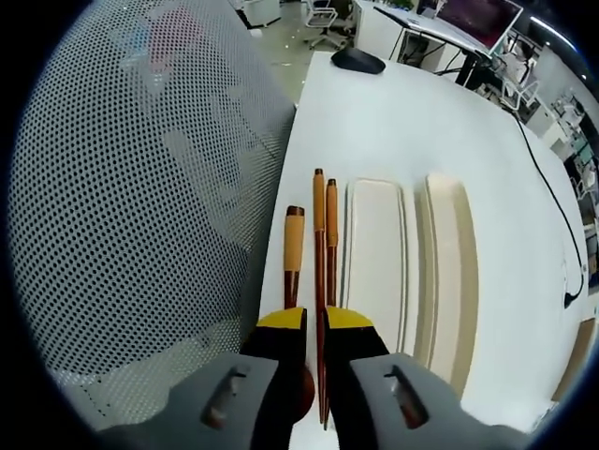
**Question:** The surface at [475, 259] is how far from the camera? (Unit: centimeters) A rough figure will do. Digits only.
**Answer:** 13

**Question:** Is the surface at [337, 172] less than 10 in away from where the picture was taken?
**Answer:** yes

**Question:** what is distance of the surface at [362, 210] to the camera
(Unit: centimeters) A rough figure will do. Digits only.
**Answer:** 17

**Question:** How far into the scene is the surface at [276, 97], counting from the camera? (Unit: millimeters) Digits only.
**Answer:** 201

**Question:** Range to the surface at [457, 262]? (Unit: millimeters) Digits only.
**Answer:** 149

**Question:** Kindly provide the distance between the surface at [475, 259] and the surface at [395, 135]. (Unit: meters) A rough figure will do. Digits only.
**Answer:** 0.17

